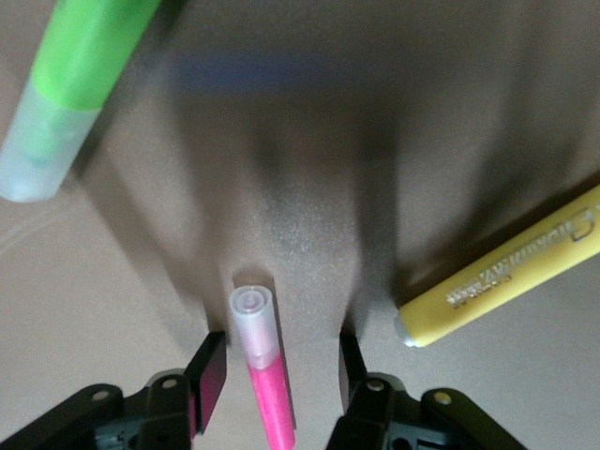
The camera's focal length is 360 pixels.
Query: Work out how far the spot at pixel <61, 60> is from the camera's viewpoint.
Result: 7.8 cm
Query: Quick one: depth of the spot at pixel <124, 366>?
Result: 17.9 cm
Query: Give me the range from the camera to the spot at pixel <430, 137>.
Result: 9.7 cm
